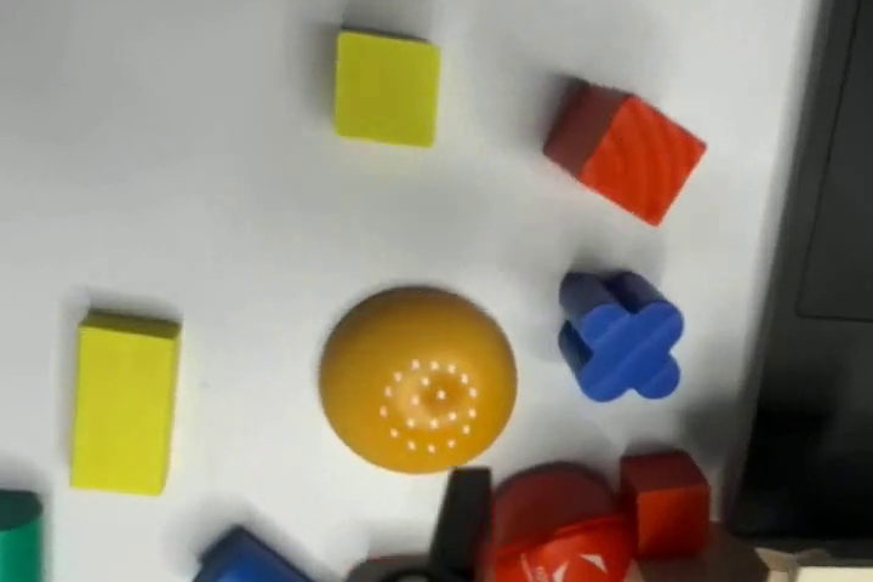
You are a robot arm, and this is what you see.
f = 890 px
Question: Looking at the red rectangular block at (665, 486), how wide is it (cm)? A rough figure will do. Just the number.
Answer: 3

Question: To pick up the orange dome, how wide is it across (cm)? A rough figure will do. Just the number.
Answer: 7

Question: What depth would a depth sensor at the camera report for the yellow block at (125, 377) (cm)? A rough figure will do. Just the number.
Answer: 30

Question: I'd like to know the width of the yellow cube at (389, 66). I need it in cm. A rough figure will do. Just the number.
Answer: 3

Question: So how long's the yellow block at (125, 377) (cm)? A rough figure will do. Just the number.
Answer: 6

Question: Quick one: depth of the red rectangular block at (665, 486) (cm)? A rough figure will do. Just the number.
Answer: 34

